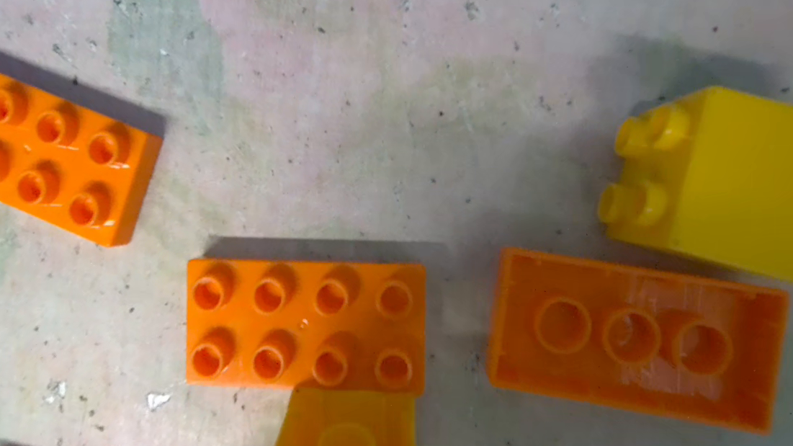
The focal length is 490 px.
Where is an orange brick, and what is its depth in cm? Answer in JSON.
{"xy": [617, 336], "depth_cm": 11.9}
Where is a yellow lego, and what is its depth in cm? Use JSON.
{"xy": [761, 186], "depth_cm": 9.8}
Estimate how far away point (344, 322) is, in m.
0.12
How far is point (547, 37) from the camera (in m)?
0.13
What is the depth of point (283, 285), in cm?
12.4
